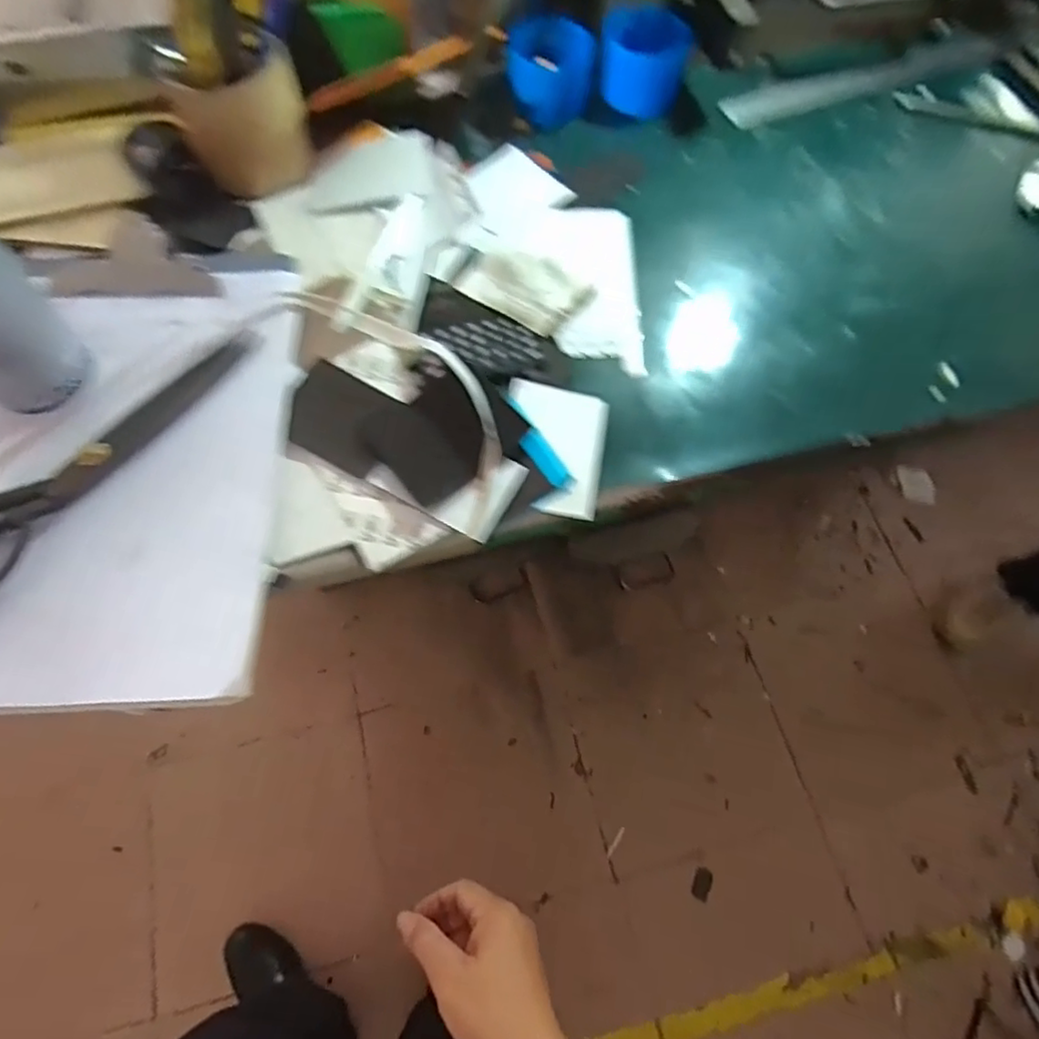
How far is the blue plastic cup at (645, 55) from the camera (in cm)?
55.2
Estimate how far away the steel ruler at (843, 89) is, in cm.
59.0
